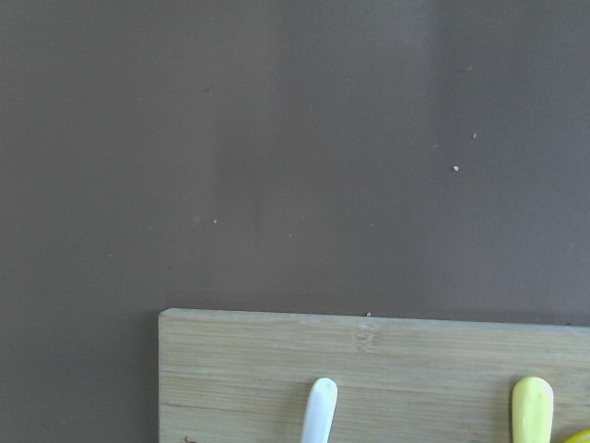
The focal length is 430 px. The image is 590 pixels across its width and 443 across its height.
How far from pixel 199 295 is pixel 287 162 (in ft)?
0.375

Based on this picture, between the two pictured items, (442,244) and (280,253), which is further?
(280,253)

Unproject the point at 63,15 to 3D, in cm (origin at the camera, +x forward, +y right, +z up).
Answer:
(32.5, -17.9, 15.7)

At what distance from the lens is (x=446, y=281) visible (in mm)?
275

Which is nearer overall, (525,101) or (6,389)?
(525,101)

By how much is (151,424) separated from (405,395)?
0.188 meters

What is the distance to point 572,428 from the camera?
0.246m

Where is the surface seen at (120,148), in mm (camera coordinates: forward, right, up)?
(318, -131, 54)

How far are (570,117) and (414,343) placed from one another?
0.551ft

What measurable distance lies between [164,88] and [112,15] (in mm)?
71

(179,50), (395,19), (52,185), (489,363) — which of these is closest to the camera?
(489,363)

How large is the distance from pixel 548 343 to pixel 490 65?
0.172 meters

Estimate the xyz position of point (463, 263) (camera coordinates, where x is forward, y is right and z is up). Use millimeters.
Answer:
(273, 107, -28)

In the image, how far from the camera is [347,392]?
0.271m

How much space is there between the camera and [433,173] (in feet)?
0.903

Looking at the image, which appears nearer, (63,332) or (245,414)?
(245,414)

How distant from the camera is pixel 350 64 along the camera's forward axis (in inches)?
11.18

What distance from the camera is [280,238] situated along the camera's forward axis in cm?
29.6

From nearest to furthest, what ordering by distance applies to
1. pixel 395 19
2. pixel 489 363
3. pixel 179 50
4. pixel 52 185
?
pixel 489 363 < pixel 395 19 < pixel 179 50 < pixel 52 185

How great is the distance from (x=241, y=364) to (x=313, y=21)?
235mm

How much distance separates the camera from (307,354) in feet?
0.905

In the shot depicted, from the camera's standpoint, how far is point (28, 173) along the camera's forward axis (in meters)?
0.334

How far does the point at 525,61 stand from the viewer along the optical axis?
0.264m
